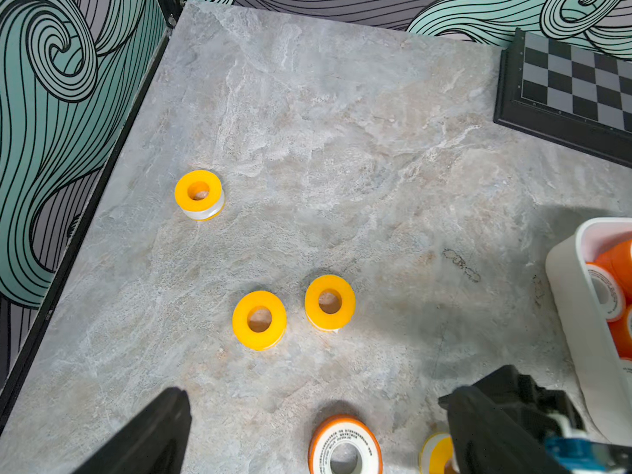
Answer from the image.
### How far is the shallow white plastic tray at [578, 310] from where the picture was taken? Give it in cm.
~33.5 centimetres

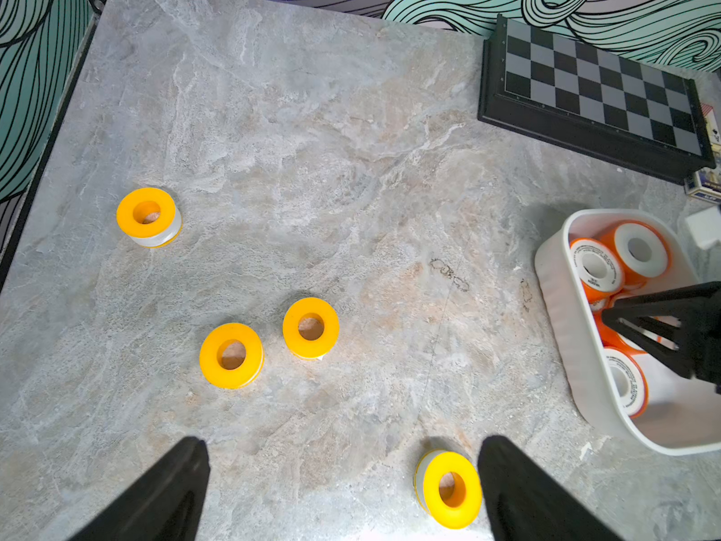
### How far is the white box at [552, 280] from where the picture was taken? Give it in cm.
~38.0 centimetres

